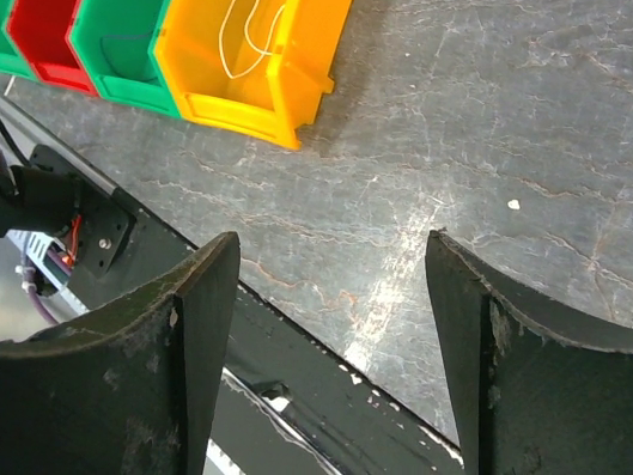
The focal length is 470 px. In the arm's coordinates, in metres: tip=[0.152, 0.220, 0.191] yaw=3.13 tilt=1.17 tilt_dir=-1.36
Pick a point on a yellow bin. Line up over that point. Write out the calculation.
Yellow bin: at (226, 85)
Spot straight below the gripper: (462, 271)
Error right in the image ≈ -0.193 m
Error up in the image ≈ 0.171 m
Image right, in the arm's axes = (cos(yaw), sin(yaw)) = (cos(3.13), sin(3.13)) = (-1.000, 0.012)
Image up, in the arm's axes = (-sin(yaw), cos(yaw)) = (-0.012, -1.000)
Move = error right × image right + error up × image up = -0.193 × (-1.000, 0.012) + 0.171 × (-0.012, -1.000) = (0.191, -0.173) m
Goal = tip + move = (0.152, 0.220) + (0.191, -0.173) = (0.343, 0.047) m
Length of the move = √(0.191² + (-0.173)²) = 0.258 m
Lined up to begin with (within 0.02 m)? 0.258 ≥ 0.02, so no
